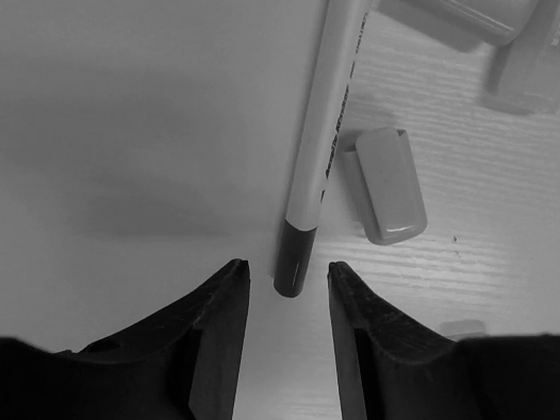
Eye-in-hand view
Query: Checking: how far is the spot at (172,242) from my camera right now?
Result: ~164mm
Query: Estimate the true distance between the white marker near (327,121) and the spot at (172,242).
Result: ~75mm
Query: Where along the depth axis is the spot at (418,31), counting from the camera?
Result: ~137mm
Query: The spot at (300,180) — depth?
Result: ~153mm
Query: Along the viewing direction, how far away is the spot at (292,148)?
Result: ~151mm
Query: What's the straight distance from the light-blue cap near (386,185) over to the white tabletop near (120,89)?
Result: ~96mm
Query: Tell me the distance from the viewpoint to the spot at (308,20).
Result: ~136mm
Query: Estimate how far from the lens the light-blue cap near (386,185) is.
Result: ~140mm
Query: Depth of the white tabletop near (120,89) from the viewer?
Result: ~144mm
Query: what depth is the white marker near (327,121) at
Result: ~144mm
